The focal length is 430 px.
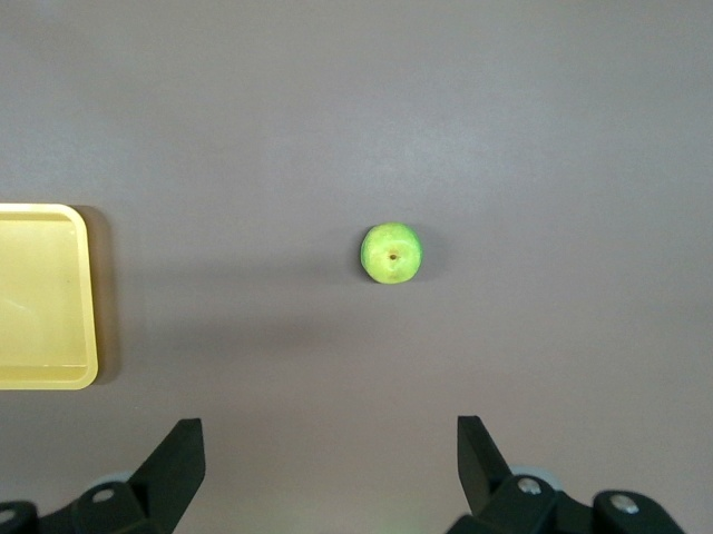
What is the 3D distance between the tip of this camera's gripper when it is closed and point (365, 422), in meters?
0.515

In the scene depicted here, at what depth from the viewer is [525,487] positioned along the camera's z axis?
0.103 metres

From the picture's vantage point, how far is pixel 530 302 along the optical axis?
61.9 centimetres

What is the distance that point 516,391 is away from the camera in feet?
2.101

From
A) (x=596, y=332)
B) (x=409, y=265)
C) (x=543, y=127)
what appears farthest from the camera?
(x=596, y=332)

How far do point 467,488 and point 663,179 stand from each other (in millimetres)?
630

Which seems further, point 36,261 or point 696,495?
point 696,495

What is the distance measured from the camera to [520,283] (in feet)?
2.019

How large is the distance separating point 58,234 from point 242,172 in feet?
0.907

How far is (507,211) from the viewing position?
1.967ft

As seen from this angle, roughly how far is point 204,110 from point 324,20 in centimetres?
20.0

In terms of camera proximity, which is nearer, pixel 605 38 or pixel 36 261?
pixel 605 38

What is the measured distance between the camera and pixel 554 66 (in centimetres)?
56.9

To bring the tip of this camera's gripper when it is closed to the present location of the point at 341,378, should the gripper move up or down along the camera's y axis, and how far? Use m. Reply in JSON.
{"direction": "down", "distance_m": 0.104}

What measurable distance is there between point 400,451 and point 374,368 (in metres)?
0.139

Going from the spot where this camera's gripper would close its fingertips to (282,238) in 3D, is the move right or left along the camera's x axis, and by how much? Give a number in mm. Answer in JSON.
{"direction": "left", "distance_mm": 97}

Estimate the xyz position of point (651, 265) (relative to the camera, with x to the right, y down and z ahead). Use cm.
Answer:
(41.7, -0.5, 61.0)

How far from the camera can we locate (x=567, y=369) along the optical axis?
635 millimetres

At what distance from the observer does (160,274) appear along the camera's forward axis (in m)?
0.616

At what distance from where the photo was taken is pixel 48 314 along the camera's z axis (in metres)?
0.623

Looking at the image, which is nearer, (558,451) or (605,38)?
(605,38)

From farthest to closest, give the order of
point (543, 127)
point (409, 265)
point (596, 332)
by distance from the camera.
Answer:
point (596, 332)
point (543, 127)
point (409, 265)

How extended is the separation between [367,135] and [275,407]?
0.418 metres

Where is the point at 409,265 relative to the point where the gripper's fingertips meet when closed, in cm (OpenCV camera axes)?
(7.4, -6.4, 37.9)

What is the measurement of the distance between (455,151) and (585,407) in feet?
1.406

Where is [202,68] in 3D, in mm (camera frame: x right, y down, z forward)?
(-210, -269, 573)

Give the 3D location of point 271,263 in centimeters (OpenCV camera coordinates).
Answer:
(-12.5, -0.8, 61.3)
